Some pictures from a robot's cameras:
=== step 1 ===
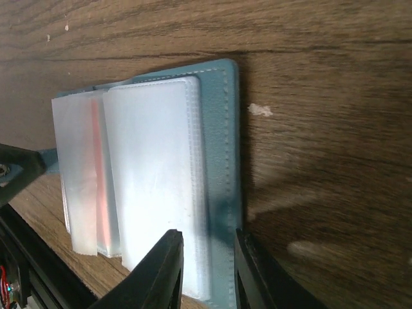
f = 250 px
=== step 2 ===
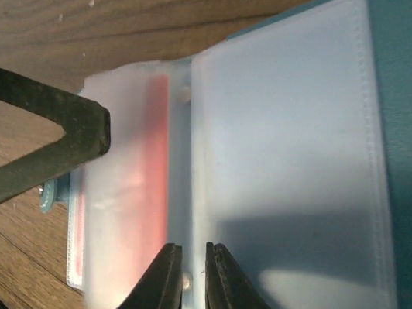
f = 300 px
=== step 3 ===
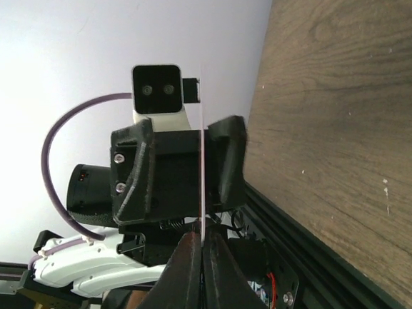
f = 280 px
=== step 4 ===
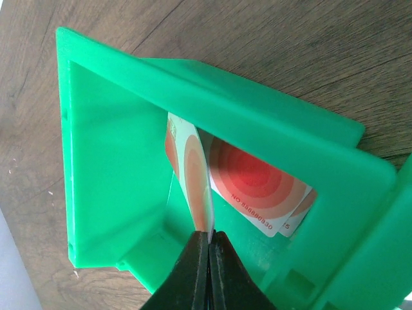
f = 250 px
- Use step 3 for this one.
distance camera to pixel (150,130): 15.1 cm
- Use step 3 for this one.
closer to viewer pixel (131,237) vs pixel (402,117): pixel (402,117)
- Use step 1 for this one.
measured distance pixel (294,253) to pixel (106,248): 11.0 cm
